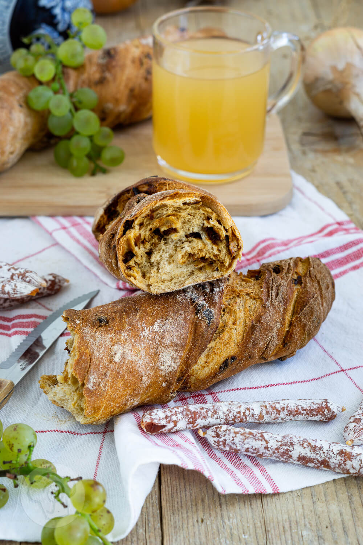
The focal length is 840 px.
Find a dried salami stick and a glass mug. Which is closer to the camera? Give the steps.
Dried salami stick: at (237, 414), depth ≈ 49.3 cm
Glass mug: at (214, 91), depth ≈ 63.1 cm
Depths: 49.3 < 63.1
Answer: dried salami stick
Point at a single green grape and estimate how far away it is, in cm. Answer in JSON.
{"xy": [88, 496], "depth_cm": 42.2}
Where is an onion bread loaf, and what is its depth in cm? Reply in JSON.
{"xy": [187, 338], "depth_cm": 50.6}
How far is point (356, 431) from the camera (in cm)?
49.1
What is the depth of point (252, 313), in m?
0.526
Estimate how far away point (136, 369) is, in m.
0.490
